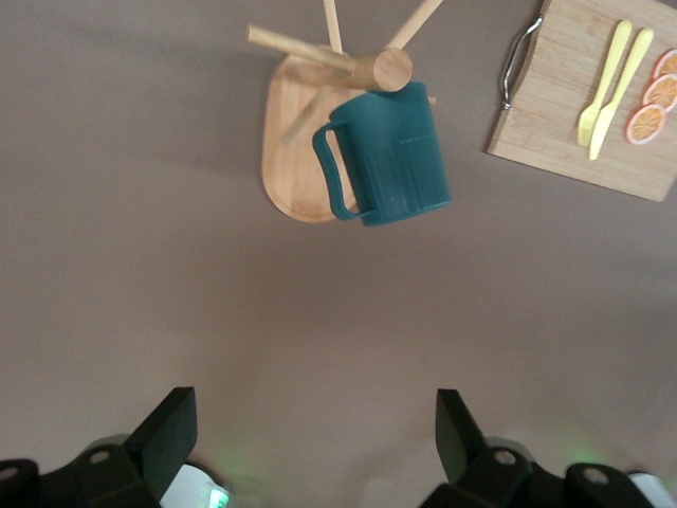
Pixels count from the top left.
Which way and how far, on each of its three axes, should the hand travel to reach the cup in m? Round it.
0.04 m to the right, then 0.15 m up, then 0.15 m forward
